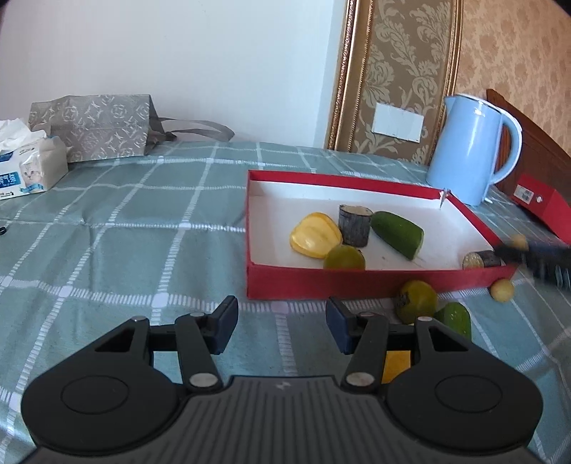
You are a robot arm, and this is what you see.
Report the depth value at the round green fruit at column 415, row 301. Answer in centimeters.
18

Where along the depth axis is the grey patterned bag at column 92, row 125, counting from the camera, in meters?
0.38

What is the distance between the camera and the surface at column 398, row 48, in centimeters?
57

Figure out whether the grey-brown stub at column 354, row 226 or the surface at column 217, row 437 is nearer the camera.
surface at column 217, row 437

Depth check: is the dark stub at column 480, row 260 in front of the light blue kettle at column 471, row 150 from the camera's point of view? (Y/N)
Y.

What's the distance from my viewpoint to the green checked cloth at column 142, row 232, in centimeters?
25

